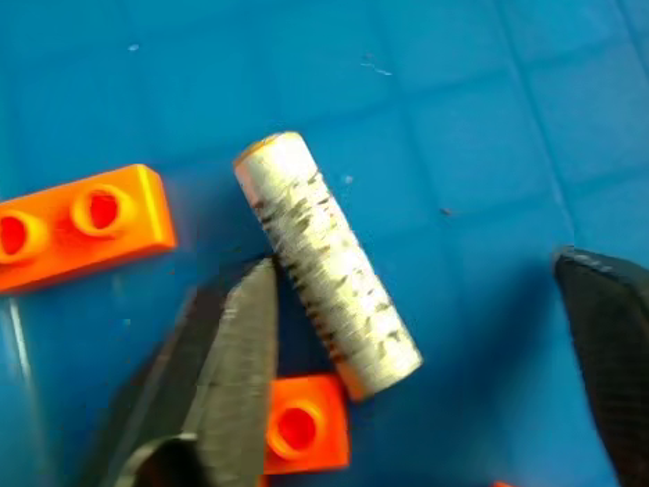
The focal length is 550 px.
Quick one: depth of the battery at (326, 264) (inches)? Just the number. 3.7
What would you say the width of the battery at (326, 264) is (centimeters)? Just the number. 1.3
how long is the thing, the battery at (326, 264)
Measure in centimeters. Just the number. 4.7
